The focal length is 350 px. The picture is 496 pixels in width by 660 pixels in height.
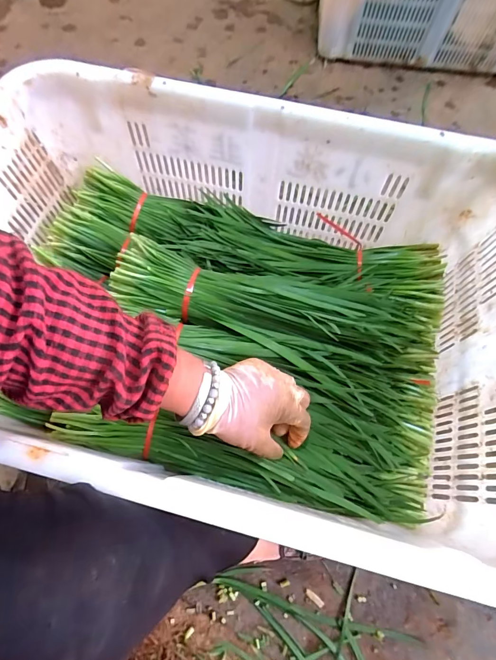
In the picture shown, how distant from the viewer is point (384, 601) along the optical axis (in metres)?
0.540

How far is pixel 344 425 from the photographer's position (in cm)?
41.5

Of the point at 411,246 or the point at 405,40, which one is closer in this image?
the point at 411,246

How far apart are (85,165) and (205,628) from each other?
74.5cm

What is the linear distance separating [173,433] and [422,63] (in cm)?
133.1

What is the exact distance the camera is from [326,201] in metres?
0.559

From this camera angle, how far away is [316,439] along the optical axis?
0.423m

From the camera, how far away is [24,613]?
169 millimetres

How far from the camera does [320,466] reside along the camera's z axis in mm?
411

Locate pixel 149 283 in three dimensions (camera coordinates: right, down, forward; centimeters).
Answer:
(-12.8, -6.1, 46.1)

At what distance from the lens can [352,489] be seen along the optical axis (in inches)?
15.86

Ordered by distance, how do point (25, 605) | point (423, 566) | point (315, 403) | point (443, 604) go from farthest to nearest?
point (443, 604), point (315, 403), point (423, 566), point (25, 605)

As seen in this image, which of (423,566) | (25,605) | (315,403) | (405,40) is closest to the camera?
(25,605)

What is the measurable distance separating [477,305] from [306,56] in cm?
121.4

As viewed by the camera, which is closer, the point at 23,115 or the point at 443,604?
the point at 23,115

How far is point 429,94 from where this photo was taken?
1.078 meters

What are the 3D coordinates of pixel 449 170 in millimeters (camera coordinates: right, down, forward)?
(258, -204, 454)

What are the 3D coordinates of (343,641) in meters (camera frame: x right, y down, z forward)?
(0.139, 0.454, 0.516)

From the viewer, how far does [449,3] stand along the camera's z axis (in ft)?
3.105

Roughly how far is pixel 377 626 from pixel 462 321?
1.526ft

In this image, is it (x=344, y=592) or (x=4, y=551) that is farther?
(x=344, y=592)

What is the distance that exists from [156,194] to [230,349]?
359 millimetres

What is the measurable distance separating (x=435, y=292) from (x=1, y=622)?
53.2 centimetres
